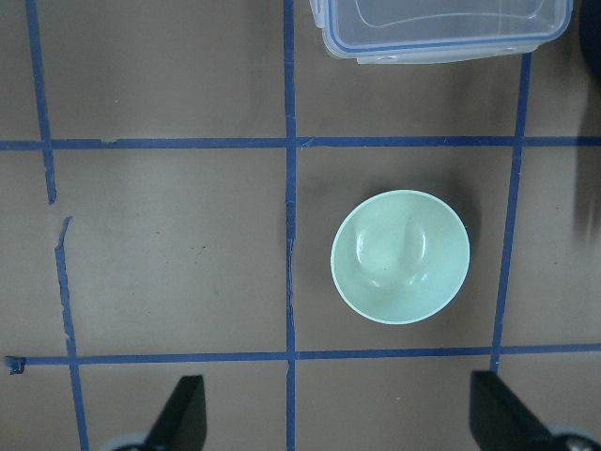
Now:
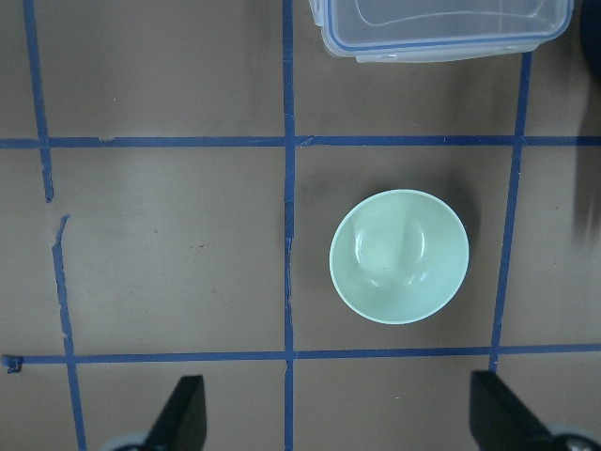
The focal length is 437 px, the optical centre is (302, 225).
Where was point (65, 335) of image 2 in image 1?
[67, 336]
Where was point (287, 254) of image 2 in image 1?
[289, 254]
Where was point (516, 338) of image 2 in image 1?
[517, 338]
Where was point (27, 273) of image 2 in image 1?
[30, 275]
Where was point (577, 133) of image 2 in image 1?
[577, 134]
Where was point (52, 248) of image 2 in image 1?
[54, 249]
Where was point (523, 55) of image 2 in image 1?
[523, 56]
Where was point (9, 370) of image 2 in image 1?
[12, 371]
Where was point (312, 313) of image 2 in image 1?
[313, 313]
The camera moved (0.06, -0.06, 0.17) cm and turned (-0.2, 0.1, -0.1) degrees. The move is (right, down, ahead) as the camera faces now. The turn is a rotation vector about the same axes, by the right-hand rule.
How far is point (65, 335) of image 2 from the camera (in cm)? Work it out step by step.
Match in image 1: (67, 336)
Lens distortion: small
Corrected for the turn = (67, 336) rotated by (0.2, -0.1, 0.1) degrees = (66, 334)
Shift in x = 66 − 65 = 1 px, too small to triangulate
Estimated depth ≈ 48.6 cm
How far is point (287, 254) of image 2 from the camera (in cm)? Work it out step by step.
Match in image 1: (289, 254)
Lens distortion: small
Corrected for the turn = (289, 254) rotated by (0.2, -0.1, 0.1) degrees = (288, 252)
Shift in y = 252 − 254 = -2 px, too small to triangulate
Estimated depth ≈ 47.4 cm
